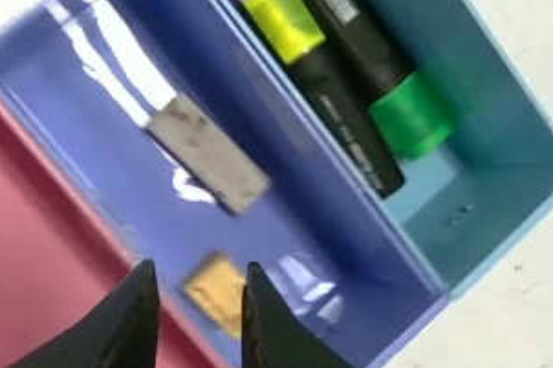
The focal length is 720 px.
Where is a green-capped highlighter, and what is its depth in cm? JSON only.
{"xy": [409, 119], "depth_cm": 30.8}
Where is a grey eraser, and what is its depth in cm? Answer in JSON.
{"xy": [207, 152], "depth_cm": 29.3}
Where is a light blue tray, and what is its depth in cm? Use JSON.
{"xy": [504, 162], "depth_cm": 30.6}
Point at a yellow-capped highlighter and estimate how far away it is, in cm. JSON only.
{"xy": [288, 17], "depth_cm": 29.1}
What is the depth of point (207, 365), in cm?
30.5
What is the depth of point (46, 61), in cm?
28.7
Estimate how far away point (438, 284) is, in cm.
25.5
